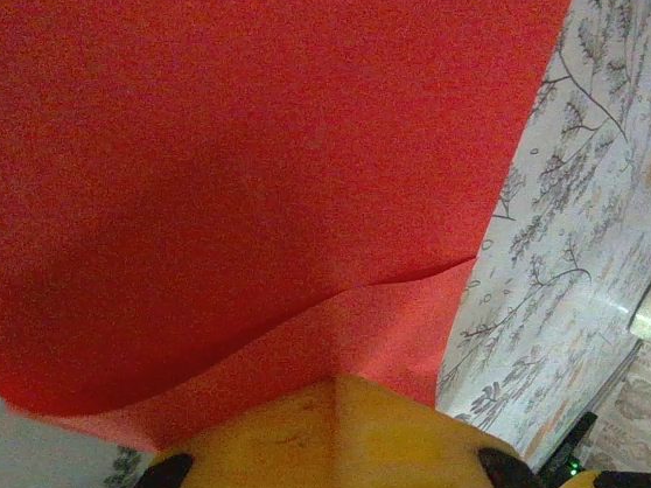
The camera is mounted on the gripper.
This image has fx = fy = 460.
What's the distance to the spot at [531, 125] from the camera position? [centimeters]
Estimated at 11.1 cm.
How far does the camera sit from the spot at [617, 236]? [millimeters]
Roughly 238 mm.
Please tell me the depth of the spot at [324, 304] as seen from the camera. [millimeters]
It's 81 mm away.
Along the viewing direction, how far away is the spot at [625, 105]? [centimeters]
The depth is 15.9 cm.
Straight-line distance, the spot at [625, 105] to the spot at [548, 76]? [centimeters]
It comes to 7.4 cm.
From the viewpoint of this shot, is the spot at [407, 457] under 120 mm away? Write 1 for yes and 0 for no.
1
